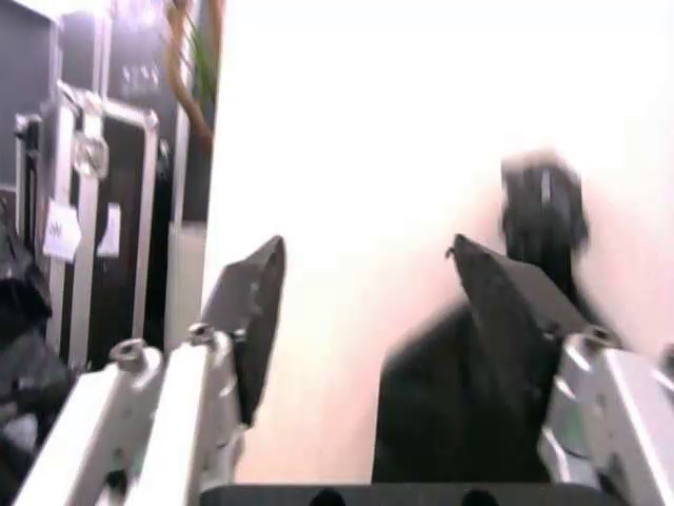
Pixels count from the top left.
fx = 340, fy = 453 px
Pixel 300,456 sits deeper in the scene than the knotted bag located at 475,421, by 16.8 cm.
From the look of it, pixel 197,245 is 99.0 cm from the camera.
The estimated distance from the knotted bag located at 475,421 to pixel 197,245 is 83.9 cm.
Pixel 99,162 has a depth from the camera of 96.6 cm.
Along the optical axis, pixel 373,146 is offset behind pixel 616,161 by 16.1 cm.
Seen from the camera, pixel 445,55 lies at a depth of 43.4 cm.
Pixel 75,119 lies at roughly 91.9 cm from the camera.
